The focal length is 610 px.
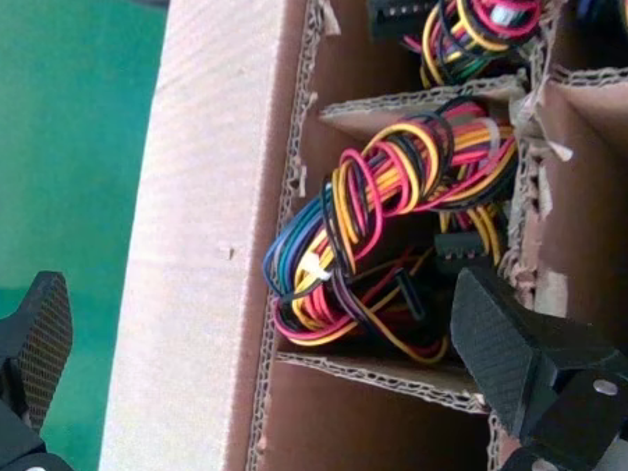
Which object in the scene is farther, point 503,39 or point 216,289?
point 216,289

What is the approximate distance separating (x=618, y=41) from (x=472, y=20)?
0.131 feet

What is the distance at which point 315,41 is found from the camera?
0.234 meters

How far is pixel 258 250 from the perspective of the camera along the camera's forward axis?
8.91 inches

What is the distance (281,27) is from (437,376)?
0.139 m

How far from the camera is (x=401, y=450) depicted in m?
0.267

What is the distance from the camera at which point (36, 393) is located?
11.8 cm

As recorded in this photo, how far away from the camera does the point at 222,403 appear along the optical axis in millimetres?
224

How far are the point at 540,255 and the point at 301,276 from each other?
0.226 ft

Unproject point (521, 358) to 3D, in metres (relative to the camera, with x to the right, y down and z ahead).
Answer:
(0.041, 0.025, 0.129)

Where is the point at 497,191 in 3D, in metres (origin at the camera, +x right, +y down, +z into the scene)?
(0.054, -0.013, 0.192)

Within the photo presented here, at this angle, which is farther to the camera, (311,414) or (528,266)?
(311,414)

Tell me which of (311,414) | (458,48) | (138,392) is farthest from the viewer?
(138,392)

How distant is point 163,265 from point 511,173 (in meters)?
0.160

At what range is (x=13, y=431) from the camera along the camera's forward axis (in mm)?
88

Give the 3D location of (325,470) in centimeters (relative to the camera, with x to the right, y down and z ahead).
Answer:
(0.4, 9.2, 23.8)

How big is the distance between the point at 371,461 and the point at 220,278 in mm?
99

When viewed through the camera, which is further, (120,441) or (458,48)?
(120,441)

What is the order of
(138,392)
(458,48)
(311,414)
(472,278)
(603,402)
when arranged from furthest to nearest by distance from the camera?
1. (138,392)
2. (311,414)
3. (458,48)
4. (472,278)
5. (603,402)

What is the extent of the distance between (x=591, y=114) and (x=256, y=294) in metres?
0.122

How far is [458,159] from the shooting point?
7.37 inches

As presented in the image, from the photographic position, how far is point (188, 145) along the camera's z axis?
277mm

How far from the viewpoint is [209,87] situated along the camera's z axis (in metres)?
0.271
